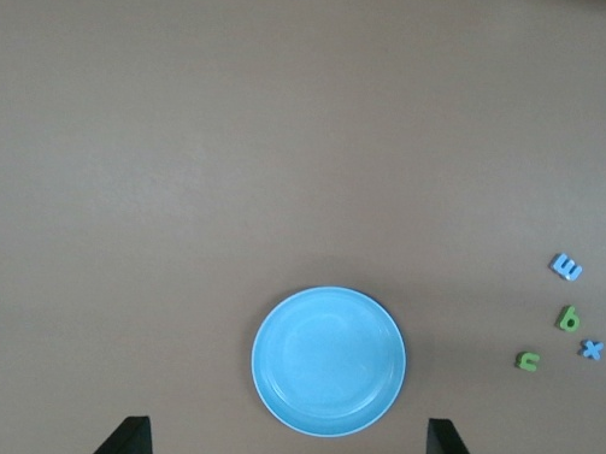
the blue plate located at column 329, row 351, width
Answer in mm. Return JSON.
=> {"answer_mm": 199}
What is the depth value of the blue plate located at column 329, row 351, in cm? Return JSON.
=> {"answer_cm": 62.4}
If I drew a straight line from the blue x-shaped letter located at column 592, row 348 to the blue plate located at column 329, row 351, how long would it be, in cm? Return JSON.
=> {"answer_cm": 36.0}
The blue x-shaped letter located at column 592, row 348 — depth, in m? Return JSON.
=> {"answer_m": 0.634}
